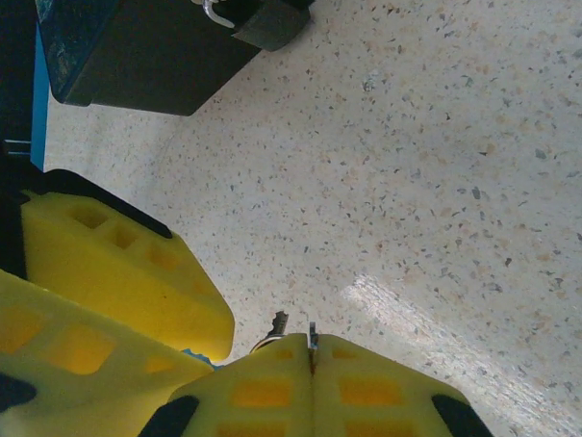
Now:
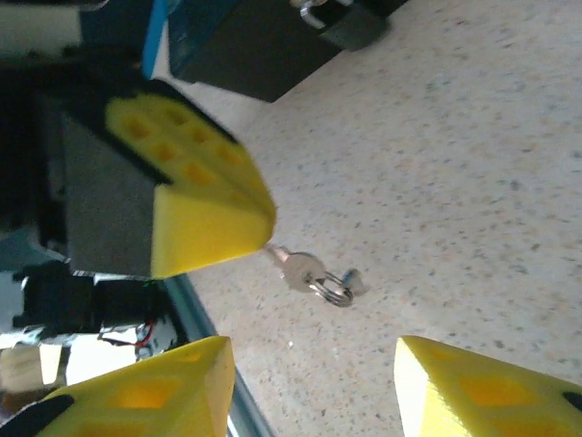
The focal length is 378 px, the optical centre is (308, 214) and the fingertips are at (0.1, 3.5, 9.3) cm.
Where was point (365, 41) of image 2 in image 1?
[285, 39]
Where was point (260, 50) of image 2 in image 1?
[163, 58]
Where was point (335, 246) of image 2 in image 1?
[284, 274]
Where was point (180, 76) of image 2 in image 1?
[68, 97]
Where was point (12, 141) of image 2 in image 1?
out of view
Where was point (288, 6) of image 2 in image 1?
[187, 2]
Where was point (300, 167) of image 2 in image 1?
[232, 188]
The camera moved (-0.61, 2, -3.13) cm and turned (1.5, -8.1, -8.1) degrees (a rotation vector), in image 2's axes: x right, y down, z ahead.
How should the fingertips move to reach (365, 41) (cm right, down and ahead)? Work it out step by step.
In image 1: (285, 39)
Lens distortion: small
With the camera's turn undone = (285, 39) rotated by (-1.5, 8.1, 8.1) degrees = (362, 52)
Disparity in y = 52 - 41 = 11 px
Pixels from centre = 52 - 214 = -162 px
Depth = (focal length · move down - pixels from centre · move ahead) / disparity = (378 · 2 - (-162) · (-3.13)) / 11 = (756 - 507.06) / 11 = 248.94 / 11 = 22.6 cm
Right of the camera = (x - centre x) · depth / focal length = (365 - 308) · 22.6 / 378 = 3.4 cm
Down from the camera = (y - centre y) · depth / focal length = (41 - 214) · 22.6 / 378 = -10.3 cm
Offset = (right, down, depth) - fingertips = (3.4, -10.3, 22.6) - (0.1, 3.5, 9.3) = (3.3, -13.8, 13.3) cm
Would closing now pinch that exact spot? no
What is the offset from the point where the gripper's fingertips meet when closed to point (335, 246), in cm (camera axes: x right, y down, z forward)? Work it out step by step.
In image 1: (284, 274)
Lens distortion: small
With the camera's turn undone = (284, 274) rotated by (-1.5, 8.1, 8.1) degrees = (328, 284)
Disparity in y = 284 - 246 = 38 px
Pixels from centre = 284 - 214 = 70 px
Depth = (focal length · move down - pixels from centre · move ahead) / disparity = (378 · 2 - 70 · (-3.13)) / 38 = (756 - (-219.1)) / 38 = 975.1 / 38 = 25.7 cm
Right of the camera = (x - centre x) · depth / focal length = (335 - 308) · 25.7 / 378 = 1.8 cm
Down from the camera = (y - centre y) · depth / focal length = (246 - 214) · 25.7 / 378 = 2.2 cm
Offset = (right, down, depth) - fingertips = (1.8, 2.2, 25.7) - (0.1, 3.5, 9.3) = (1.7, -1.3, 16.4) cm
Would closing now pinch that exact spot? no
